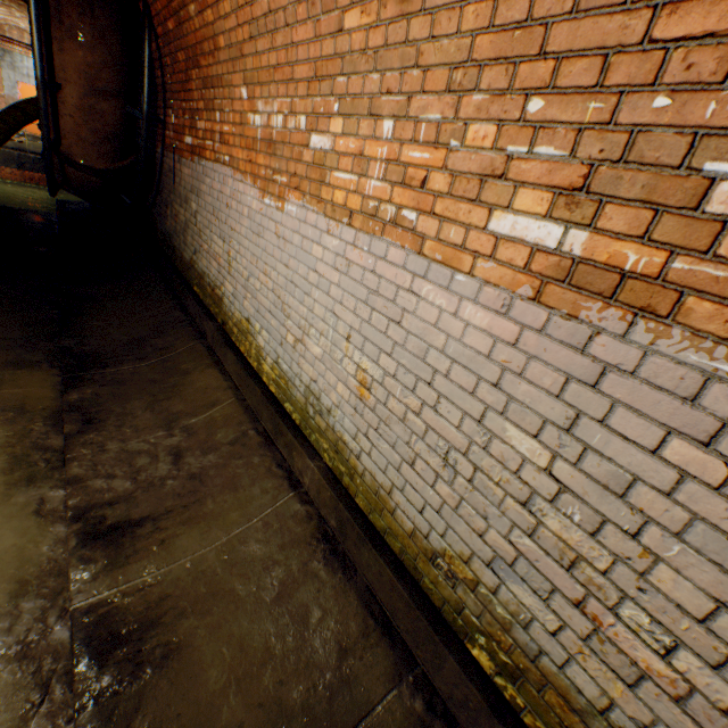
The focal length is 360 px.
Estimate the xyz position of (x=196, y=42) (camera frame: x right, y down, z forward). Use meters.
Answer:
(-1.71, -3.28, 3.71)

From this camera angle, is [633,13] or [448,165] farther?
[448,165]

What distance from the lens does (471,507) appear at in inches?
64.8

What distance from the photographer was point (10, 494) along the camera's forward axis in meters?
2.56

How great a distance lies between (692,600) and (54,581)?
3.06m

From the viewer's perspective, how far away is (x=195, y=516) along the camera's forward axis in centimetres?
254

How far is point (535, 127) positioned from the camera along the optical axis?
1.26 meters

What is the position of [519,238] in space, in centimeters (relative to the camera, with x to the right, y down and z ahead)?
(58, -47, 136)

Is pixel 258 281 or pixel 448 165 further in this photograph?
pixel 258 281

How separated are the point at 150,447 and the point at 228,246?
215cm

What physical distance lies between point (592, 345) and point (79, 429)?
3.72 metres

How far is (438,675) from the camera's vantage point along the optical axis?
1735 millimetres

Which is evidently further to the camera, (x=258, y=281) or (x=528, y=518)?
(x=258, y=281)

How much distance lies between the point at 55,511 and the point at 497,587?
2.89 metres

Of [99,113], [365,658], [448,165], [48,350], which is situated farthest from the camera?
[99,113]

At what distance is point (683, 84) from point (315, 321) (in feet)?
6.76

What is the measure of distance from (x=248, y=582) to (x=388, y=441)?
3.98 feet

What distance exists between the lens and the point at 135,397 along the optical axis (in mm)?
3551

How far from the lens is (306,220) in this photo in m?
2.56

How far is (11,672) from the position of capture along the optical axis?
1773mm

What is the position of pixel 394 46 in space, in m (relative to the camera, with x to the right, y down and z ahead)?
(0.14, -1.48, 1.69)

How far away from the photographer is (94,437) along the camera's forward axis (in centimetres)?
303

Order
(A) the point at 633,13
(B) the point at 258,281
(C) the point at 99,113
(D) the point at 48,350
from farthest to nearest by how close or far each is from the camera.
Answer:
1. (C) the point at 99,113
2. (D) the point at 48,350
3. (B) the point at 258,281
4. (A) the point at 633,13
